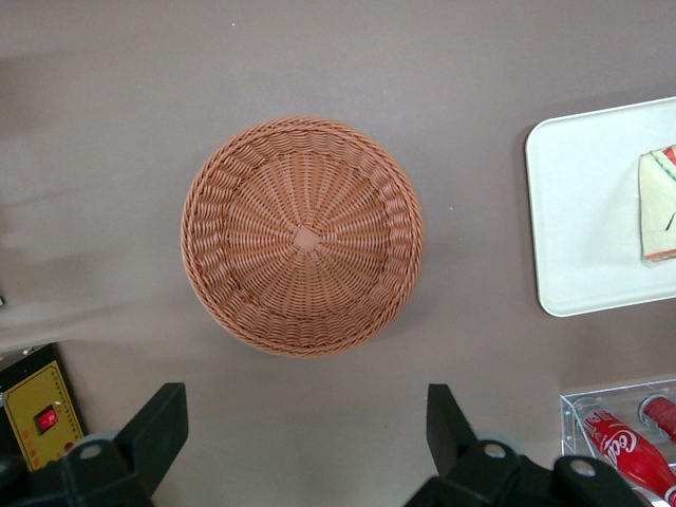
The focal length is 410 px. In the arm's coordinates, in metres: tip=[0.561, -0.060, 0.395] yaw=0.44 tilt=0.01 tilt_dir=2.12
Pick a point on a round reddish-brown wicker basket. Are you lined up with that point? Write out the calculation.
Round reddish-brown wicker basket: pixel (301, 238)
Spot straight below the gripper: (330, 254)
Error right in the picture ≈ -0.038 m
Error up in the picture ≈ 0.023 m
Picture right, in the arm's axes = (cos(yaw), sin(yaw)) = (cos(0.44), sin(0.44)) = (0.905, 0.426)
Picture up, in the arm's axes = (-sin(yaw), cos(yaw)) = (-0.426, 0.905)
Move = error right · picture right + error up · picture up = -0.038 · (0.905, 0.426) + 0.023 · (-0.426, 0.905) = (-0.044, 0.005) m
Target = tip + move = (0.561, -0.060) + (-0.044, 0.005) = (0.517, -0.055) m
Length of the move = √((-0.044)² + 0.005²) = 0.044 m
Lined up (within 0.02 m)? 0.044 ≥ 0.02, so no
